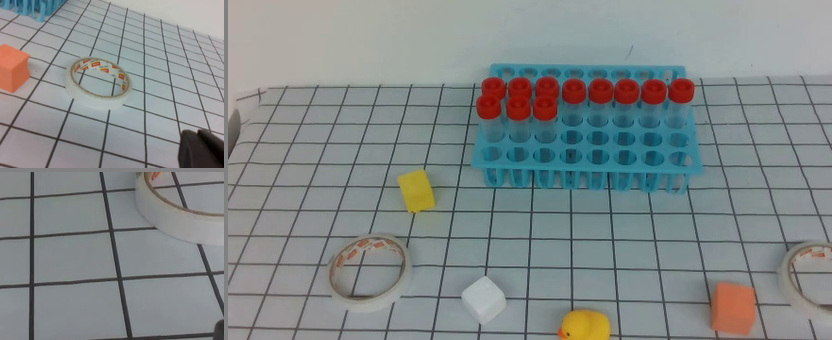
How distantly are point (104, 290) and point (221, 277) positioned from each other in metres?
0.067

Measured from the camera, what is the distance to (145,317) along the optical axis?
11.20 inches

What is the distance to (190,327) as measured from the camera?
280mm

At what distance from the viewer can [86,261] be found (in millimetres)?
316

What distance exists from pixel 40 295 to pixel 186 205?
0.123 metres

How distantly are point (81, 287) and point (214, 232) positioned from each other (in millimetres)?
87

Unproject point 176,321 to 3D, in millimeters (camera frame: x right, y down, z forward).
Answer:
(34, 35, 283)

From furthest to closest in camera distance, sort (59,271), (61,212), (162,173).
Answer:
(162,173)
(61,212)
(59,271)

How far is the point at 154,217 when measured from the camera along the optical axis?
33.5cm

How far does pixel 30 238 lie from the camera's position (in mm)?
330

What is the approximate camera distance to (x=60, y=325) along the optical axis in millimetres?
280

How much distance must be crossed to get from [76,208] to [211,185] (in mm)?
97

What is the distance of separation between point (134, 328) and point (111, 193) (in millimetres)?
120

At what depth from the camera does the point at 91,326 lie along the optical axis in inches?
10.99

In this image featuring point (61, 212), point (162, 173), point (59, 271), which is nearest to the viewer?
point (59, 271)

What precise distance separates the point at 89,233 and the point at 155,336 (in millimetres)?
88

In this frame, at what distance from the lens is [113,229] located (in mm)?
338

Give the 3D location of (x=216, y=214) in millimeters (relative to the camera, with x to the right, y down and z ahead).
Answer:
(62, -25, 320)

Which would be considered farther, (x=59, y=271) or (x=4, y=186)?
(x=4, y=186)

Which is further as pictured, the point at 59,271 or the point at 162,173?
the point at 162,173

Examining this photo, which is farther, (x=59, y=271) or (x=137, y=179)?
(x=137, y=179)

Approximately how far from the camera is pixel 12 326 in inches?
10.95

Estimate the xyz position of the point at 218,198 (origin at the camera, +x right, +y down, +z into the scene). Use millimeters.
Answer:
(71, -39, 360)
